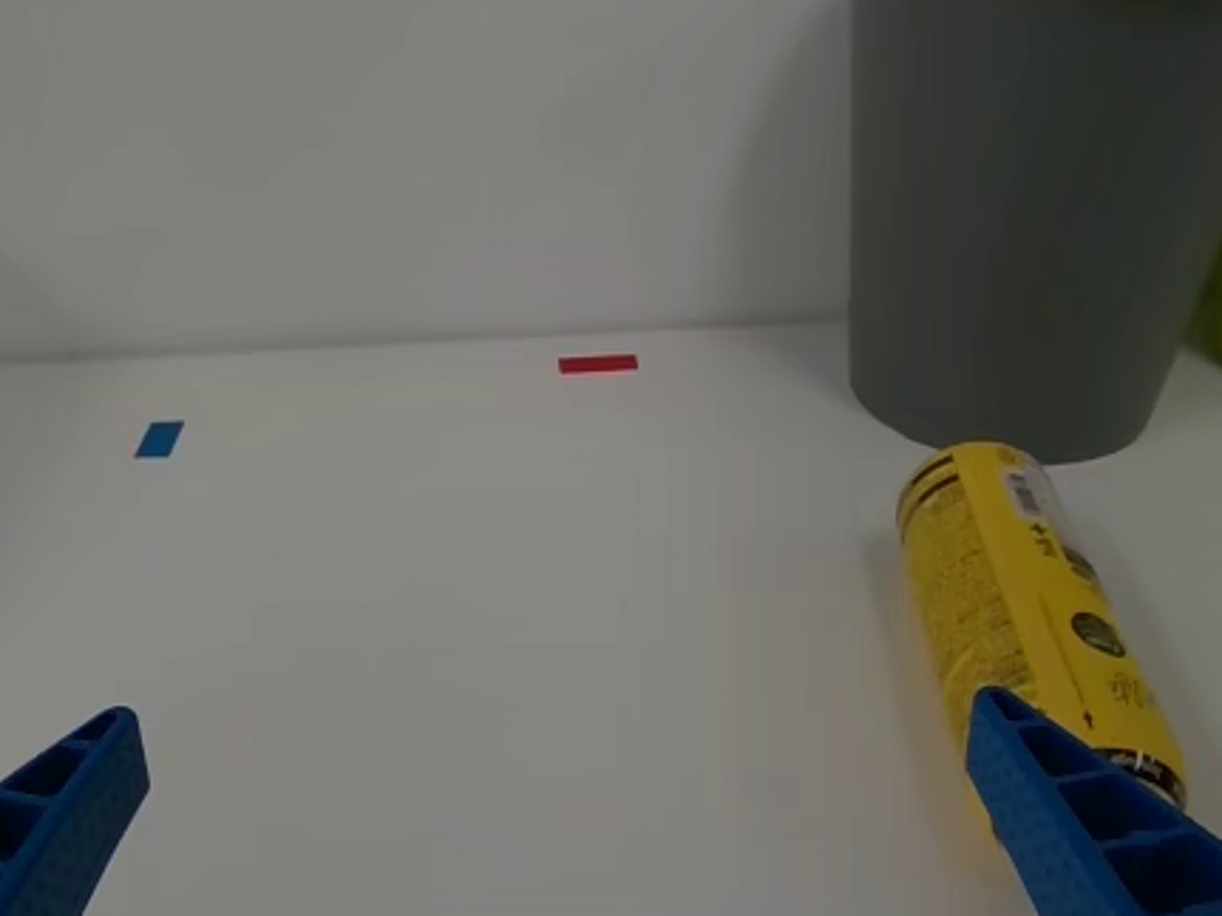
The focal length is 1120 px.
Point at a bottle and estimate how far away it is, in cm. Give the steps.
Location: (1039, 622)
Opposite edges: (940, 688), (1109, 606)
Size in the image = √((1109 - 940)² + (688 - 606)²) = 188 px
Real size ≈ 6.2 cm
Depth = focal length · real size / size in the image = 1120 · 6.2 / 188 = 36.9 cm
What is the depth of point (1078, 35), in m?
0.429
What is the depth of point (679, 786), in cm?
38.2
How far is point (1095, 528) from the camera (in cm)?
50.0
